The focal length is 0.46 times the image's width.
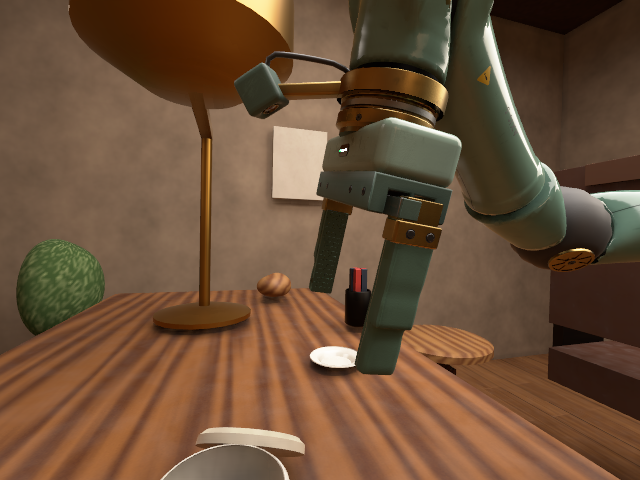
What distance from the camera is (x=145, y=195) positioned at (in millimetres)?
1889

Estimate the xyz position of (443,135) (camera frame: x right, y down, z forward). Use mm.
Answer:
(63, -53, 158)

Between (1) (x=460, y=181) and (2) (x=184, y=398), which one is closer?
(1) (x=460, y=181)

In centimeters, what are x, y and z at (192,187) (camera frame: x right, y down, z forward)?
(-80.8, -33.3, 196.2)

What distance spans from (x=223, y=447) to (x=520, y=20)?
3600 millimetres

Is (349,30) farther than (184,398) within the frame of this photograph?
Yes

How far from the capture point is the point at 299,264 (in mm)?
2167

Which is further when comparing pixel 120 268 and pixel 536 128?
pixel 536 128

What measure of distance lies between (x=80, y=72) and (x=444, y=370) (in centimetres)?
234.6

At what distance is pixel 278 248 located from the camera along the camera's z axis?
6.966ft

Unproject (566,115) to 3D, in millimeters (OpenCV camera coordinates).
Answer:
(2213, -1118, 2778)

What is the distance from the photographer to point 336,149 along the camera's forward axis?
22.0cm

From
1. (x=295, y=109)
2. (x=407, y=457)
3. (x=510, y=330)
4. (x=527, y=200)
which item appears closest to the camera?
(x=527, y=200)

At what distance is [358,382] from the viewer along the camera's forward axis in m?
0.533

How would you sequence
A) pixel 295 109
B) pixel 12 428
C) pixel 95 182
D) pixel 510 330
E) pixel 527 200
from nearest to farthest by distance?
1. pixel 527 200
2. pixel 12 428
3. pixel 95 182
4. pixel 295 109
5. pixel 510 330

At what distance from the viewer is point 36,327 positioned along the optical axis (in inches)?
50.45

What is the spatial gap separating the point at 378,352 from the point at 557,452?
379 millimetres

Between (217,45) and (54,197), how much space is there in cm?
187.1

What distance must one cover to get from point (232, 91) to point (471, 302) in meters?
2.591

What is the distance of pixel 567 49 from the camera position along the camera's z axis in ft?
9.117

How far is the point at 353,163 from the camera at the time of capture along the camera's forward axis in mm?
183

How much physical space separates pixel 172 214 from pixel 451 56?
6.599 ft

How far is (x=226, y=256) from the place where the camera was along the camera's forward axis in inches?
79.88
